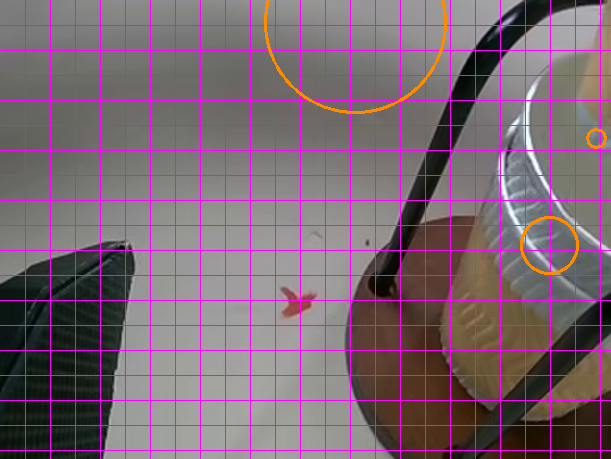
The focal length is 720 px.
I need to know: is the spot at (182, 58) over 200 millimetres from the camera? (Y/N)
Y
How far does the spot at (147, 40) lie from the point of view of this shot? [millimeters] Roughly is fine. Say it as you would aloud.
Three hundred sixteen millimetres
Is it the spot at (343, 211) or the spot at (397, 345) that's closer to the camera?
The spot at (397, 345)
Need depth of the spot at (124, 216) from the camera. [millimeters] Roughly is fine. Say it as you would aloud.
Two hundred sixty-six millimetres
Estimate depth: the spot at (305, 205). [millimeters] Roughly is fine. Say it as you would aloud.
Two hundred eighty millimetres
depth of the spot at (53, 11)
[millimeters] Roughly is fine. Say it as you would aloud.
Three hundred nineteen millimetres
